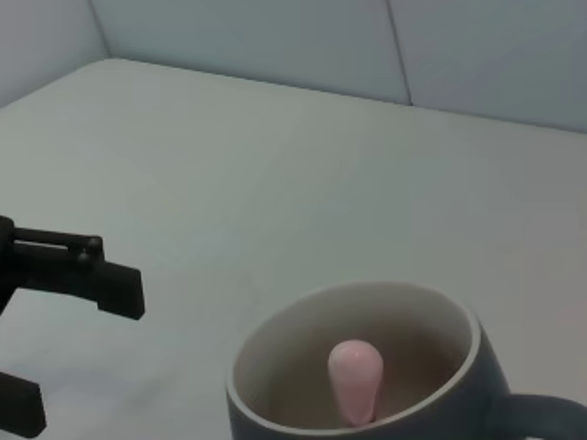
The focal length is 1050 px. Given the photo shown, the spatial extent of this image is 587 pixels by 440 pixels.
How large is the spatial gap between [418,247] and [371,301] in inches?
7.40

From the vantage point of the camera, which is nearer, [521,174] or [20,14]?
[521,174]

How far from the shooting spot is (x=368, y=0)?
0.672 meters

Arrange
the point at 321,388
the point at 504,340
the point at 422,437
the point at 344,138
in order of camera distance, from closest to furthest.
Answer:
the point at 422,437 < the point at 321,388 < the point at 504,340 < the point at 344,138

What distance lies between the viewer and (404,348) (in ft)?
1.178

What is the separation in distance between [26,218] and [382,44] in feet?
0.864

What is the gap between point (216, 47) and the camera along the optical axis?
2.726 ft

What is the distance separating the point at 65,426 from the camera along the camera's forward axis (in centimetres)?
48.2

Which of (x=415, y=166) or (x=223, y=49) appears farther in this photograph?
(x=223, y=49)

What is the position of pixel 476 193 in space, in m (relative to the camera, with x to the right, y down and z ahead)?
(0.097, -0.014, 0.577)

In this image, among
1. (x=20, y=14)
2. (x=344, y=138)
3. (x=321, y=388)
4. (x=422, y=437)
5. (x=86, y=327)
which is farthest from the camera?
(x=20, y=14)

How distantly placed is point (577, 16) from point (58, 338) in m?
0.319

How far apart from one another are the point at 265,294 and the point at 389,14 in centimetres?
22.1

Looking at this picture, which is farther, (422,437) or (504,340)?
(504,340)

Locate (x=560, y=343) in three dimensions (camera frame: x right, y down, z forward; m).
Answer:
(0.109, 0.051, 0.449)

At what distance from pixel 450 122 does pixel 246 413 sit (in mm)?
379

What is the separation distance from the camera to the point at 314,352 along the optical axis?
36.4cm

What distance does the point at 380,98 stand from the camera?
71.6 centimetres

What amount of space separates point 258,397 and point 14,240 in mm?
127

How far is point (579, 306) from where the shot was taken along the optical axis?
46.8 centimetres

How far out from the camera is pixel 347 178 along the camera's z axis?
0.633 meters

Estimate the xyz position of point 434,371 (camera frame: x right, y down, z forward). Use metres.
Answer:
(0.046, 0.050, 0.354)

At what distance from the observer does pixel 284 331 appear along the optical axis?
0.358 m
